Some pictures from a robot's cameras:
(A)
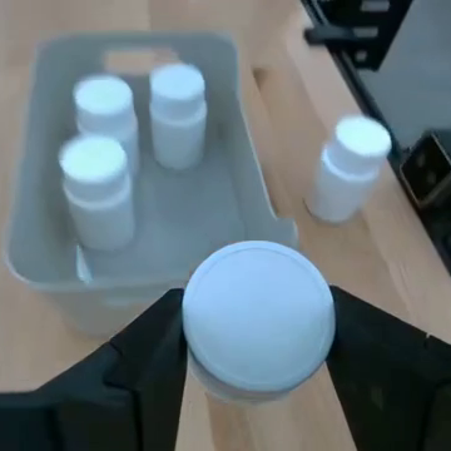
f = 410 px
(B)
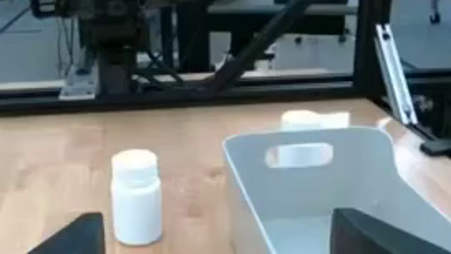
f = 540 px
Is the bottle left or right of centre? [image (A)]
Right.
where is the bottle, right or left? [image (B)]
Left.
